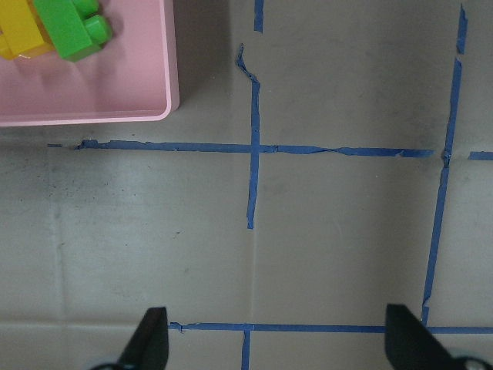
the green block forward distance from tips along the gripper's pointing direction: 238 mm
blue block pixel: no blue block visible
